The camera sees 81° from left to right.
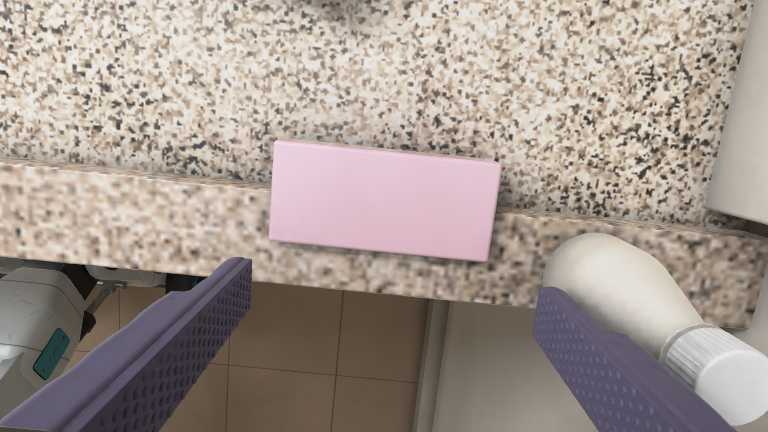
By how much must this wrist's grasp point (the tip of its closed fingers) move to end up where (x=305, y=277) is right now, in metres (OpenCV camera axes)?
(-0.045, -0.005, 0.030)

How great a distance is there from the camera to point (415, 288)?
0.773 feet

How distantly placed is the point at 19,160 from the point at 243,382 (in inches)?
45.59

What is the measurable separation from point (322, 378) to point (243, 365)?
0.726ft

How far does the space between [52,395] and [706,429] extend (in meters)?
0.148

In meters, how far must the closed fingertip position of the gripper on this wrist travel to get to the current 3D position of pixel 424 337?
1.074

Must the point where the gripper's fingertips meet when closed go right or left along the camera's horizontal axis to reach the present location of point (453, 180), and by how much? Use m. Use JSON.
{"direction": "right", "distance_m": 0.029}

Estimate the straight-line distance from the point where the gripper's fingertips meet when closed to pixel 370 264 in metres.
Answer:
0.033

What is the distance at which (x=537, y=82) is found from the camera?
0.769 ft

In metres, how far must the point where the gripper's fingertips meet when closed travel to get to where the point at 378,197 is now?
0.048

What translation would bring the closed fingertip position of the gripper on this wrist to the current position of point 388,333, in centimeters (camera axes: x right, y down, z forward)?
(0.8, 28.3, 102.5)

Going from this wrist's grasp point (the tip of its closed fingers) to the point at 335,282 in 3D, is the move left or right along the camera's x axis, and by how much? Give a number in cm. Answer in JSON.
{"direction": "left", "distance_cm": 3.0}

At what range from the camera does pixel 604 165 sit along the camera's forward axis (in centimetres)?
24.3

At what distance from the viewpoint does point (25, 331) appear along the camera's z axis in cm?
58.3

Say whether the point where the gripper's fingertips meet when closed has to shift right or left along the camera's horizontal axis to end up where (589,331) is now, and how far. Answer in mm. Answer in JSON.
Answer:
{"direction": "right", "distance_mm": 68}

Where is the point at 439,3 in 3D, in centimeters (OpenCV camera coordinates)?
(2.8, -10.7, 22.7)

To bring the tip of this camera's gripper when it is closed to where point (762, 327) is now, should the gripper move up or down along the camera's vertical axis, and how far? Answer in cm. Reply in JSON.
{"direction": "down", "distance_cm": 2.0}

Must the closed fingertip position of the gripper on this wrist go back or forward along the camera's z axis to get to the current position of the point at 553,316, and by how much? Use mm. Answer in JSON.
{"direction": "back", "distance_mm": 21}

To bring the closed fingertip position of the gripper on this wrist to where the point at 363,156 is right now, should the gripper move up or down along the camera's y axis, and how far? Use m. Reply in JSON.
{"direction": "up", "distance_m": 0.065}

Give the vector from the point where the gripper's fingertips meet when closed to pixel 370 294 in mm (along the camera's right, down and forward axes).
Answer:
(-41, 173, 1004)
